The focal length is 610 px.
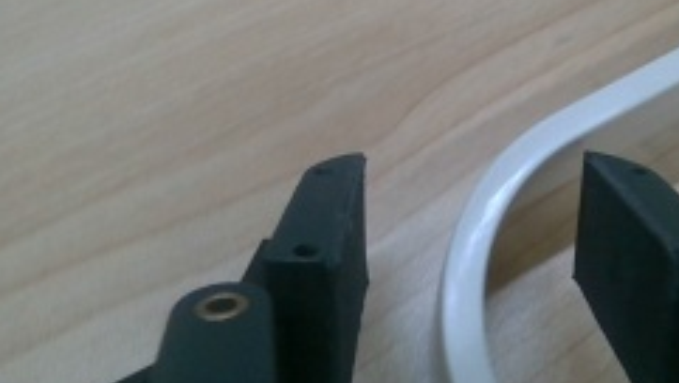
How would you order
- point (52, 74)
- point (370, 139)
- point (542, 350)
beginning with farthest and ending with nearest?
point (52, 74) > point (370, 139) > point (542, 350)

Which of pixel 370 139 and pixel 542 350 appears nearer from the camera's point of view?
pixel 542 350

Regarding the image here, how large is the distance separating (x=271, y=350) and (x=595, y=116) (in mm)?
85

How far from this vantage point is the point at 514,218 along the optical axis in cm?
12.4

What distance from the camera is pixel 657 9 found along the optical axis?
144 millimetres

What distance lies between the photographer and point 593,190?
3.52 inches

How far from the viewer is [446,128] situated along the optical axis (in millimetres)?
137

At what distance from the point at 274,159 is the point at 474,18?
61 mm

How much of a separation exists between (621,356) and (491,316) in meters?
0.037

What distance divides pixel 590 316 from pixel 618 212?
4.1cm

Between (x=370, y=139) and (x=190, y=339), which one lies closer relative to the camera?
(x=190, y=339)

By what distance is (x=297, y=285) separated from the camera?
7.4cm

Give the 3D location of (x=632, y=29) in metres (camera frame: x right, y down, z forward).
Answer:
(0.072, -0.040, 0.143)

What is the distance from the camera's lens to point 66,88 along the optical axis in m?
0.157

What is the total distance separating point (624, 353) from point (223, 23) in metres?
0.124

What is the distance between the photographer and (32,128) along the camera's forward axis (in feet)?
0.503

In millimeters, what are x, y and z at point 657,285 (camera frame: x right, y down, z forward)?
(39, 12, 71)

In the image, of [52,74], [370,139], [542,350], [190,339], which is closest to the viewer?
[190,339]

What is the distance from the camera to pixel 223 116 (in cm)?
14.7

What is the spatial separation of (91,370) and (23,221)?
3.9cm

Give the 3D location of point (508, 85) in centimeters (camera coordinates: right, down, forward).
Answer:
(4.0, -2.5, 14.0)

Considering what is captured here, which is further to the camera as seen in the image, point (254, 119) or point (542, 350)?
point (254, 119)

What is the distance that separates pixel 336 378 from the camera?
7.7 cm
